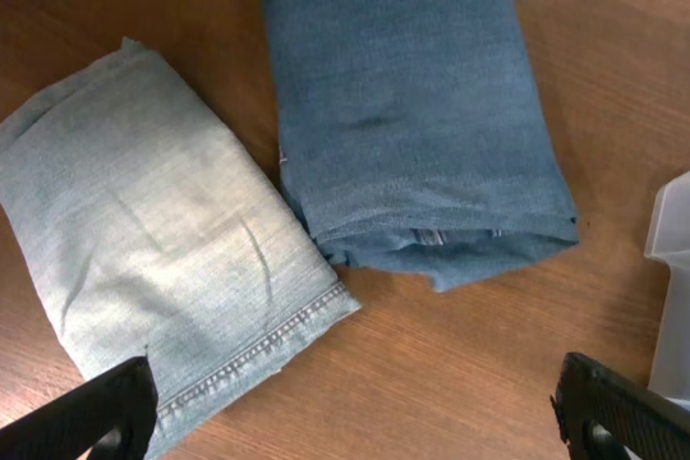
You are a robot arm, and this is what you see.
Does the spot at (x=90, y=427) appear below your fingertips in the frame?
Yes.
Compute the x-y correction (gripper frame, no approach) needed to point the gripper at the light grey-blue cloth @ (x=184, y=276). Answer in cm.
Left: 11.2 cm / down: 7.1 cm.
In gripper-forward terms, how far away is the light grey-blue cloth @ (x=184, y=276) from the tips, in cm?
15.5 cm.
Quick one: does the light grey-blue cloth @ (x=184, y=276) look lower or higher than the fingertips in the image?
Higher.
